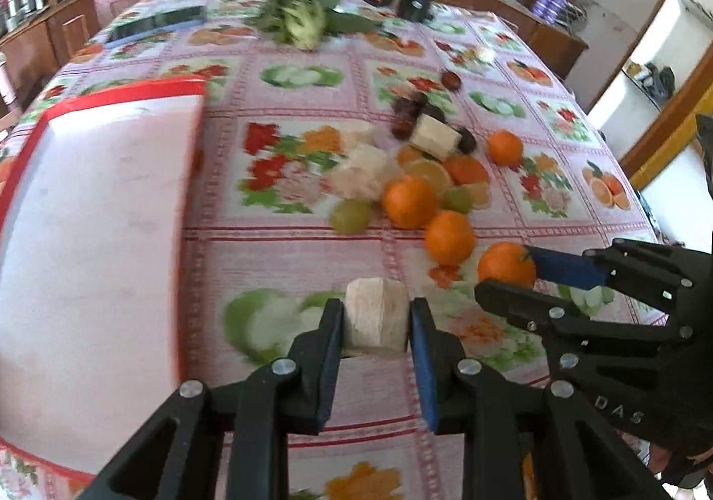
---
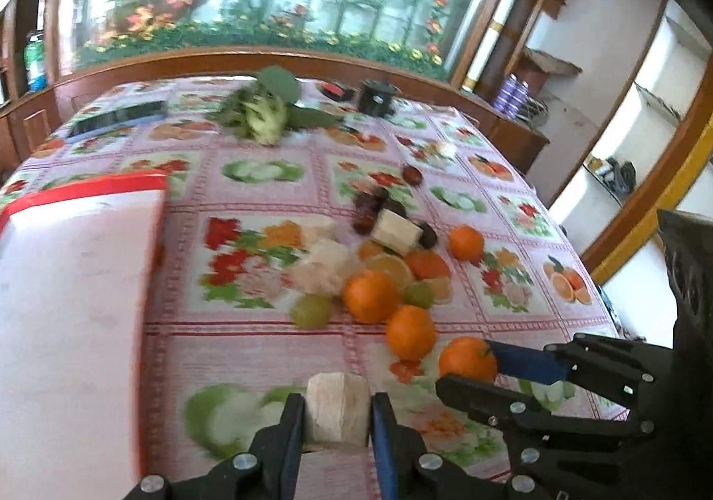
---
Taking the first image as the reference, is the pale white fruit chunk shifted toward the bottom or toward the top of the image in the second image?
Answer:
toward the bottom
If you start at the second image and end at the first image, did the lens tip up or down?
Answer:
down
